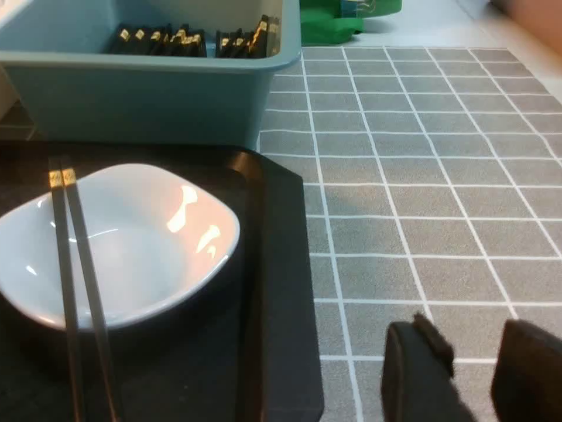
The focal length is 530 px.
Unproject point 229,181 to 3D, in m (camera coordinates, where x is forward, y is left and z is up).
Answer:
(0.366, 0.036, 0.020)

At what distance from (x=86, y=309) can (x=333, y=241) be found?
0.478 ft

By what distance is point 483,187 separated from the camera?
36.8cm

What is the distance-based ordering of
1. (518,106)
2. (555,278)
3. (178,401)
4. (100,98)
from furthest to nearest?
(518,106) → (100,98) → (555,278) → (178,401)

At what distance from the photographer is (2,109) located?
0.417m

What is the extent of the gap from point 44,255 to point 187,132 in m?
0.151

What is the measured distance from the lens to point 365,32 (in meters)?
0.586

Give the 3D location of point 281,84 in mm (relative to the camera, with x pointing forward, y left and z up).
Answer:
(489, -1, 116)

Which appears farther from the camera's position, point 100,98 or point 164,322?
point 100,98

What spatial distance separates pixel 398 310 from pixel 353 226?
0.069 metres

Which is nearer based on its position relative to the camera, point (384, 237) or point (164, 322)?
point (164, 322)

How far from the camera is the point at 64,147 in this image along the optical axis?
39.1 cm

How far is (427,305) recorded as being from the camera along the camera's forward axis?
285mm

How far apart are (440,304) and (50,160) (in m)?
0.276

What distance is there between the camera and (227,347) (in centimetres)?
26.0

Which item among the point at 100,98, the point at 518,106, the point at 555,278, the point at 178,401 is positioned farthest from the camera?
the point at 518,106

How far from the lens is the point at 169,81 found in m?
0.356

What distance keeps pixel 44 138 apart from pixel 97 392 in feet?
0.784

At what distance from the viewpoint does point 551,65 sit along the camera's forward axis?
523mm

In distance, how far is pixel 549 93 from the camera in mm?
479

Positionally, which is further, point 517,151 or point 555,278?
point 517,151

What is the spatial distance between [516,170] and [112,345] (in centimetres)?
29.6

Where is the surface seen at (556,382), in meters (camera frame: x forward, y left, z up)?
(0.086, -0.044, -0.027)
